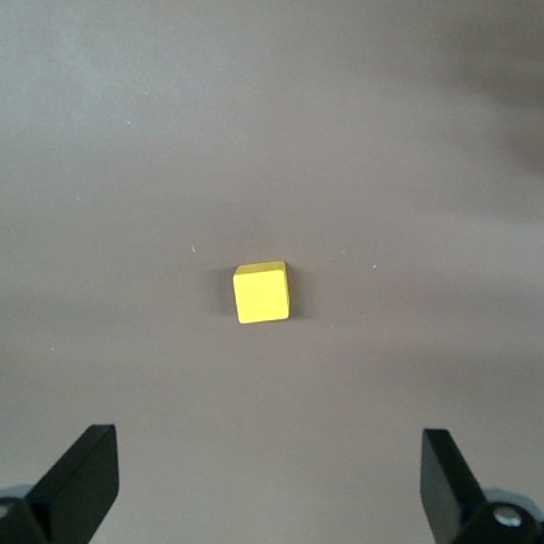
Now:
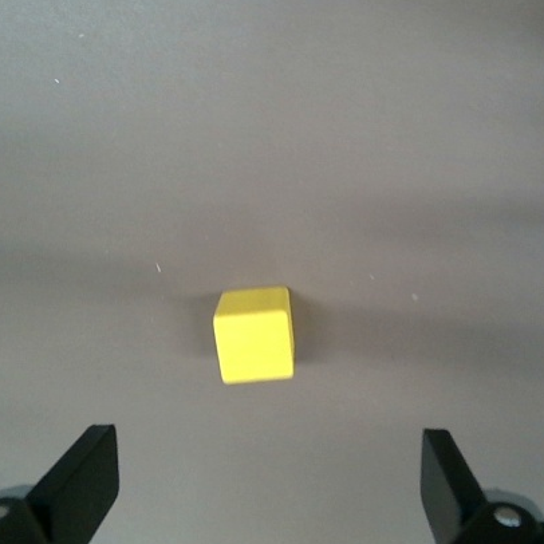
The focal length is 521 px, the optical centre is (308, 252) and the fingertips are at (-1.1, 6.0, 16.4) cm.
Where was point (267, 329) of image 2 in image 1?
[271, 283]
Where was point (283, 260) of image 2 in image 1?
[280, 242]
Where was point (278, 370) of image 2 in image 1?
[278, 313]
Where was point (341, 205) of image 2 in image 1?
[320, 202]
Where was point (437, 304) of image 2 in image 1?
[392, 271]
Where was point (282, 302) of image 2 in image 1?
[280, 267]
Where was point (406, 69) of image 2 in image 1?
[360, 110]
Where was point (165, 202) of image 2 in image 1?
[197, 202]
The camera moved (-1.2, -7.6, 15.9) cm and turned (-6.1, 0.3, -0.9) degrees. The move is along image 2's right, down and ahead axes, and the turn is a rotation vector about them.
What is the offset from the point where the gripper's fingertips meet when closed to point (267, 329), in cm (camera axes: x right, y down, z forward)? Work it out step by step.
Match in image 1: (271, 283)
Lens distortion: small
Corrected for the turn = (271, 283) rotated by (6.1, -0.3, 0.9) degrees = (268, 227)
Parallax in y = 227 - 329 = -102 px
Pixels from centre = 227 - 252 = -25 px
Depth = (focal length × move down - pixels from centre × move ahead) / parallax = (521 × (-7.6) - (-25) × 15.9) / (-102) = (-3959.6 - (-397.5)) / (-102) = -3562.1 / (-102) = 34.9 cm
Right of the camera = (x - centre x) × depth / focal length = (267 - 308) × 34.9 / 521 = -2.7 cm
Down from the camera = (y - centre y) × depth / focal length = (329 - 252) × 34.9 / 521 = 5.2 cm
Offset = (right, down, depth) - fingertips = (-2.7, 5.2, 34.9) - (-1.1, 6.0, 16.4) = (-1.6, -0.8, 18.5) cm
Between the fingers? no
